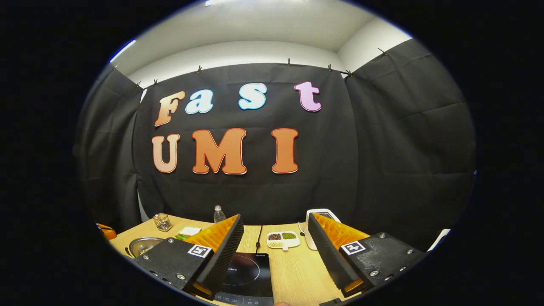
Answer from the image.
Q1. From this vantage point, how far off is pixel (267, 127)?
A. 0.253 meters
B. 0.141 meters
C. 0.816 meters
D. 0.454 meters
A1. C

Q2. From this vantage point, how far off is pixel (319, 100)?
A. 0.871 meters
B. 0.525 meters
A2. A

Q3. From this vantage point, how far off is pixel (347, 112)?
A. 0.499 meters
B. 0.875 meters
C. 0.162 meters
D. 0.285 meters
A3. B

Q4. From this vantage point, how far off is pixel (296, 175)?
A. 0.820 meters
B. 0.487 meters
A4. A

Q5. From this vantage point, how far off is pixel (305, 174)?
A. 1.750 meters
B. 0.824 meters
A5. B

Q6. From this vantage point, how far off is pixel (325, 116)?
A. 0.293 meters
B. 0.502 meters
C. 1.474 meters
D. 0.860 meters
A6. D

